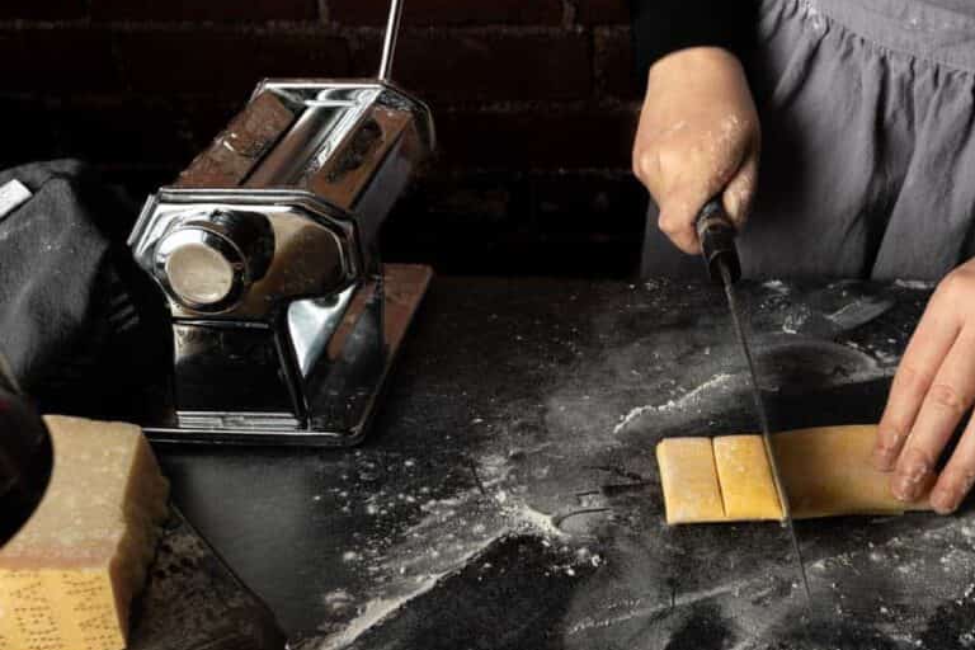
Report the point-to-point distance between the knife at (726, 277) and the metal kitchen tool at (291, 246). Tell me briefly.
About 24.5 cm.
